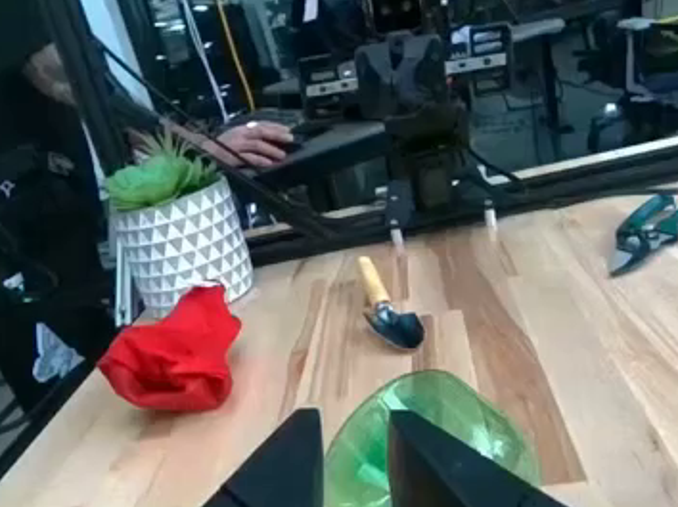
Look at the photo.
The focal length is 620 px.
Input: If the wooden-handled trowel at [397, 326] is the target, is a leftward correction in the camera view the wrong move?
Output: yes
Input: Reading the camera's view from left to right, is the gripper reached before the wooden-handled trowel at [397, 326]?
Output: yes
